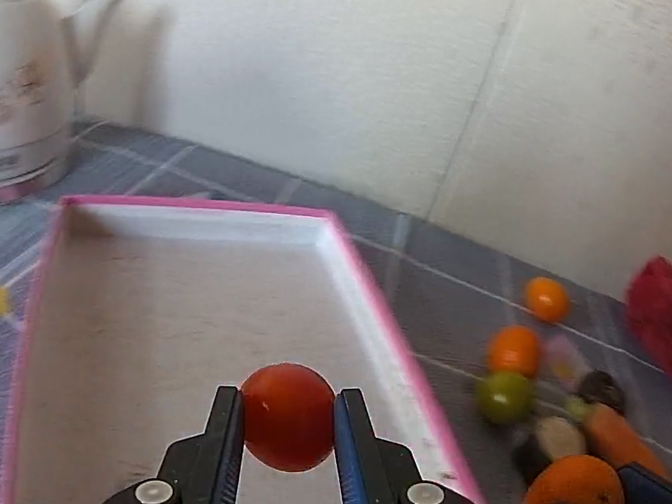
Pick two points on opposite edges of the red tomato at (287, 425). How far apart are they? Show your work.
Real size ≈ 2.9 cm
Edges: (287, 363), (287, 471)
Size in pixels = 471 − 363 = 108 px
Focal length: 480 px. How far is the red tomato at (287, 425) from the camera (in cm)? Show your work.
Distance from the camera = focal length × real size / size in pixels = 480 × 2.9 / 108 = 12.9 cm
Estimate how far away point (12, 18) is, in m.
0.259
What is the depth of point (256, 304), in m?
0.292
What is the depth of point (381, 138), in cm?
41.5
